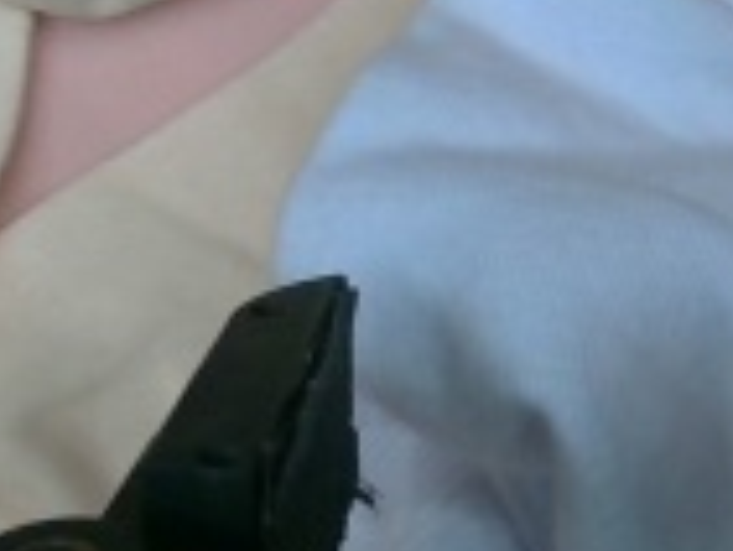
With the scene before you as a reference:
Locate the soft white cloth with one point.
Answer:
[610,319]

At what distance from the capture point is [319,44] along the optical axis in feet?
0.587

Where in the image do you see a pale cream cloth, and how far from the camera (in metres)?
(64, 376), 0.178 metres

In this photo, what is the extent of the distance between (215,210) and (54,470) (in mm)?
46

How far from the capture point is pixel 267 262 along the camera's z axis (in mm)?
179

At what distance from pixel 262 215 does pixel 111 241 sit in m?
0.023

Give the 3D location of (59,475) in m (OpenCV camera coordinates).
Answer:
(-0.046, 0.030, 0.176)

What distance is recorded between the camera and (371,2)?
0.583ft

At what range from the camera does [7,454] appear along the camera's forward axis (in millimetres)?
176

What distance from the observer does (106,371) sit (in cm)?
17.8

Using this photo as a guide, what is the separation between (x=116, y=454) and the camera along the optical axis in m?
0.177

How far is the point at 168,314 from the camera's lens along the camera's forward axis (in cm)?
17.9

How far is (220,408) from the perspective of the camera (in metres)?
0.080

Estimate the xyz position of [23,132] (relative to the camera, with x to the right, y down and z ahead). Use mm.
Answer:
(-53, -22, 182)
